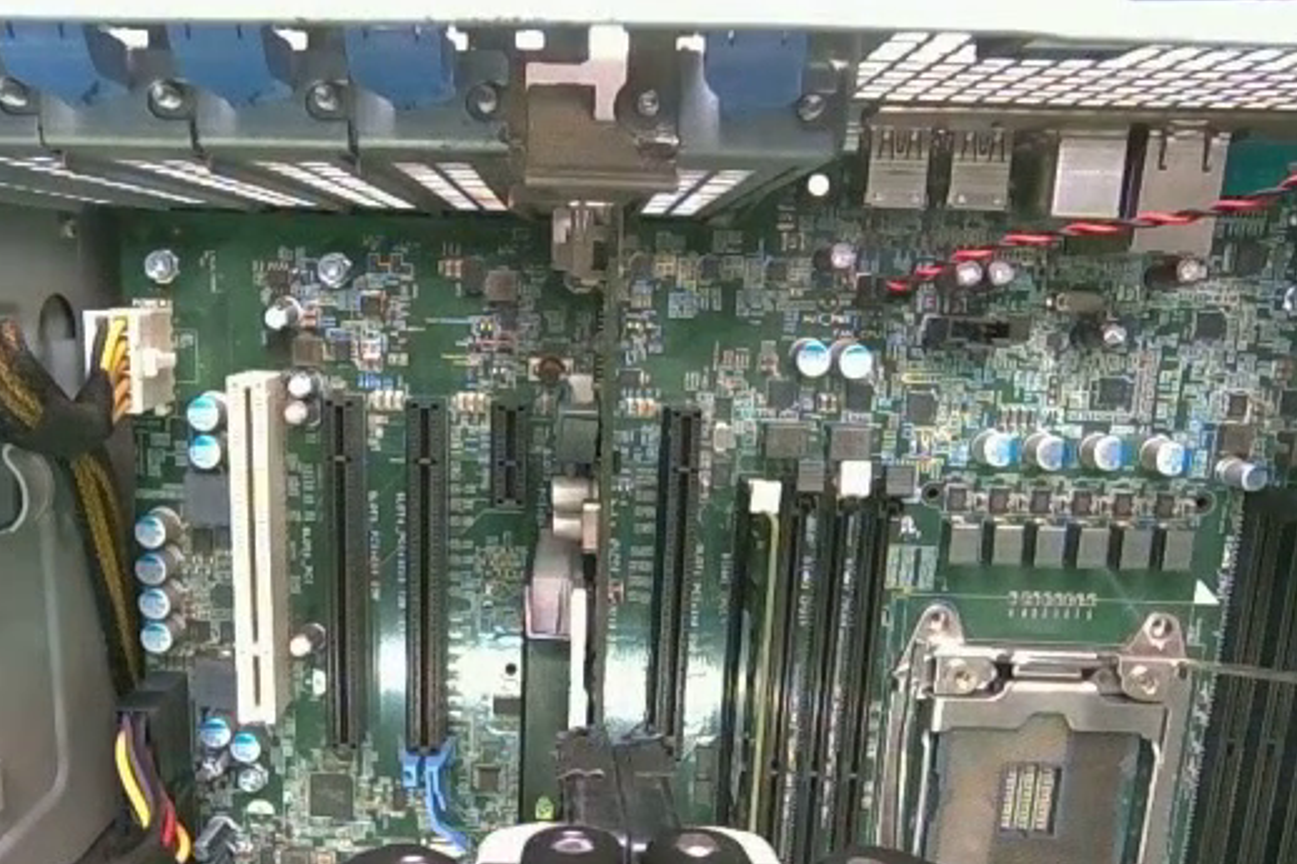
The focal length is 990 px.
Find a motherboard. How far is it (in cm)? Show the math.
Location: (847, 502)
Opposite edges: (140, 514), (1260, 577)
Apparent size = sqrt((1260 - 140)**2 + (577 - 514)**2) = 1122 px
Physical size ~ 27.8 cm
Distance = focal length * physical size / apparent size = 990 * 27.8 / 1122 = 24.5 cm
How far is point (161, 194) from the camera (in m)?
0.192
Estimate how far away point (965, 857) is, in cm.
25.6
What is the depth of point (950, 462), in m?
0.240
